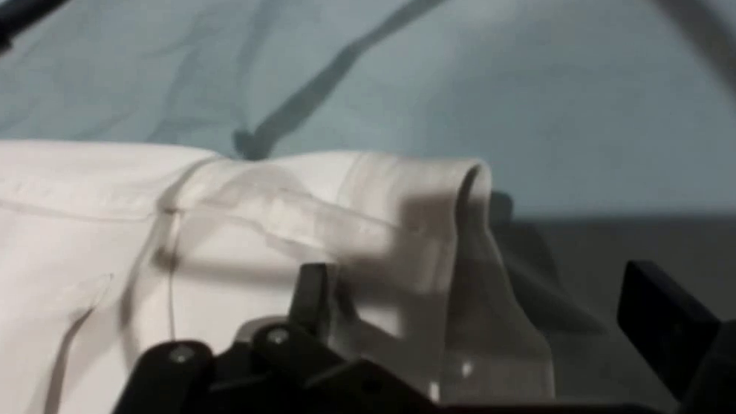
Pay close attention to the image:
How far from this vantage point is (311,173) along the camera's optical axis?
18.6 cm

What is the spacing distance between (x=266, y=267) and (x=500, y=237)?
8.6cm

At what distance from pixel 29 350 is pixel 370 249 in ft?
0.454

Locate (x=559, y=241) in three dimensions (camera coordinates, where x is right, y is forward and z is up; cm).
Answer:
(6.9, 19.6, -1.3)

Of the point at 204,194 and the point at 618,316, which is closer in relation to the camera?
the point at 618,316

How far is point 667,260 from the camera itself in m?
0.187

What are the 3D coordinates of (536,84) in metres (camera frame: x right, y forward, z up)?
(0.067, 0.218, 0.049)

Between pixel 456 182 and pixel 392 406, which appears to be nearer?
pixel 392 406

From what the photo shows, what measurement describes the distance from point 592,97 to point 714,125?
0.044 m

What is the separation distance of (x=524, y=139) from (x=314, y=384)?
0.490ft

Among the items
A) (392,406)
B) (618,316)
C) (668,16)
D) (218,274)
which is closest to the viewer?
(392,406)

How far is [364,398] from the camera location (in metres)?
0.087

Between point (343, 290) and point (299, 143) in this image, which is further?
point (299, 143)

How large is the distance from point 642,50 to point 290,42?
0.481 feet

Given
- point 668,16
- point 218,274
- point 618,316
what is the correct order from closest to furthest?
point 618,316 → point 218,274 → point 668,16

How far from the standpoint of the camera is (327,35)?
24.6cm

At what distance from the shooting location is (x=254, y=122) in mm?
238

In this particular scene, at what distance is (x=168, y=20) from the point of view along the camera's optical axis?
0.268 meters

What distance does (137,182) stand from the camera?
0.695 ft

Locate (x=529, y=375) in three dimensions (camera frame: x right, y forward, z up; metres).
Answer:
(0.049, 0.163, -0.051)

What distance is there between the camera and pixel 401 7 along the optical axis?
0.243 m

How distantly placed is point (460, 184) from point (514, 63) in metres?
0.083

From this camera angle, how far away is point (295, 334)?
114mm
